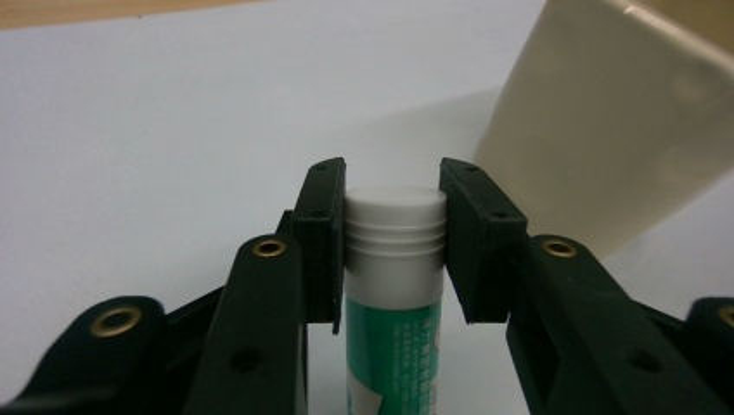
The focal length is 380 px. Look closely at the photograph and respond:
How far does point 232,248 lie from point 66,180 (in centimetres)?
9.6

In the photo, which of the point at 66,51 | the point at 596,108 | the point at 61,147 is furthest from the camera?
the point at 66,51

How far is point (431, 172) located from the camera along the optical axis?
0.21 meters

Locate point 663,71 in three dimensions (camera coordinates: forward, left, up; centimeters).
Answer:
(10.6, -8.5, 3.9)

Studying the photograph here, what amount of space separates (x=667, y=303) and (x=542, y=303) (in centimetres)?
15.8

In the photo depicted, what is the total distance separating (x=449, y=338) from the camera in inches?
6.23

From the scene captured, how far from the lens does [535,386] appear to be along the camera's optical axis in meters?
0.07

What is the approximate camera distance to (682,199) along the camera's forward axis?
128mm

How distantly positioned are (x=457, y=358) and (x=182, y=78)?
0.23 metres

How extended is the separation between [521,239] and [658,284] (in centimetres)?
15.3

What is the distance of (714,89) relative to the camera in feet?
0.33

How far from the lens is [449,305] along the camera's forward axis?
0.17 m

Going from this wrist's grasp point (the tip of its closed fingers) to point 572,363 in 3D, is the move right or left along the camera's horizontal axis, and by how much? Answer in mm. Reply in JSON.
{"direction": "right", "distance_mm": 20}

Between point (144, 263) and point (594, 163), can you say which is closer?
point (594, 163)

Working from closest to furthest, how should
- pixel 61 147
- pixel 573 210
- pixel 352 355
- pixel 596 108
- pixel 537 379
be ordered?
pixel 537 379 → pixel 352 355 → pixel 596 108 → pixel 573 210 → pixel 61 147

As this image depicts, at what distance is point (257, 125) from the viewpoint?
0.720 ft

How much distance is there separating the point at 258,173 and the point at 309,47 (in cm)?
12.0

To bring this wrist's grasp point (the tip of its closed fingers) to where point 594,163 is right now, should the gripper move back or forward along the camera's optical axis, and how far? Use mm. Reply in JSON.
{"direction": "forward", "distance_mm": 23}

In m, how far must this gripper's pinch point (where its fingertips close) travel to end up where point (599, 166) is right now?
0.08

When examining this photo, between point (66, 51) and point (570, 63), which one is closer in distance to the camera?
point (570, 63)

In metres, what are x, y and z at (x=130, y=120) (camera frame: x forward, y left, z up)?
(0.214, 0.136, 0.051)

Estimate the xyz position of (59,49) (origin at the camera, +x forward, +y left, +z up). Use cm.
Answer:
(24.6, 20.2, 10.5)

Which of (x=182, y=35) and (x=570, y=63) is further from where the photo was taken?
(x=182, y=35)

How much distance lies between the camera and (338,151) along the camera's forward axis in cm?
21.3

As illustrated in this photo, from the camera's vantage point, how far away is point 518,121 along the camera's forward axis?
158mm

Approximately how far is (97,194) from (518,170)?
201mm

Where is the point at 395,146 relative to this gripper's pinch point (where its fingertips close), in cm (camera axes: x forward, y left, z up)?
(10.8, -0.7, 3.8)
